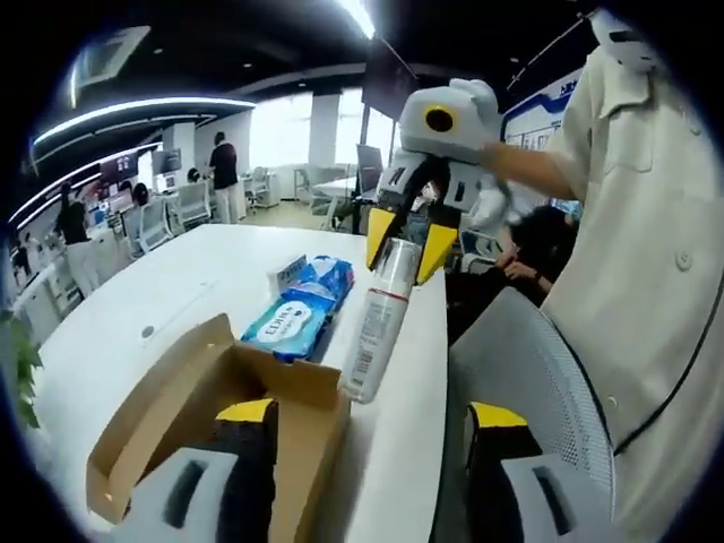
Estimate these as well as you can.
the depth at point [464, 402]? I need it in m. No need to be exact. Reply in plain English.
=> The z-distance from the camera to point [464, 402] is 0.31m.
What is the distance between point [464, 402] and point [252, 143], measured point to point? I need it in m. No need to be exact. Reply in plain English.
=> Point [464, 402] and point [252, 143] are 5.60m apart.
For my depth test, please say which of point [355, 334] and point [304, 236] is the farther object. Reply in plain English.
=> Depth comparison of point [355, 334] and point [304, 236]: the farther is point [304, 236].
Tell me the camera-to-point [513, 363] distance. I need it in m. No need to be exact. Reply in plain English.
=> Looking through the camera, point [513, 363] is about 0.27m away.
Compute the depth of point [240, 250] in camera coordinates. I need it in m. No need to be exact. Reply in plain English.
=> In this image, the depth of point [240, 250] is roughly 0.70m.
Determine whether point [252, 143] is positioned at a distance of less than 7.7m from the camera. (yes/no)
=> yes
